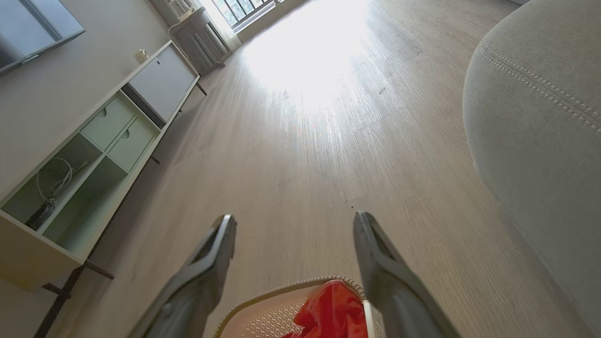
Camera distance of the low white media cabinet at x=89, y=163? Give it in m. 1.388 metres
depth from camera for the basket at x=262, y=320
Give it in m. 0.524 metres
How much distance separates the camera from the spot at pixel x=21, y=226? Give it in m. 0.967 metres
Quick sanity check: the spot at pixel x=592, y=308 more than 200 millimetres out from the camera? yes
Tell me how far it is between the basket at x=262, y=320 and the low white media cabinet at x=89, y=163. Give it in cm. 132.1 centimetres
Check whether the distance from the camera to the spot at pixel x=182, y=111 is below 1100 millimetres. no
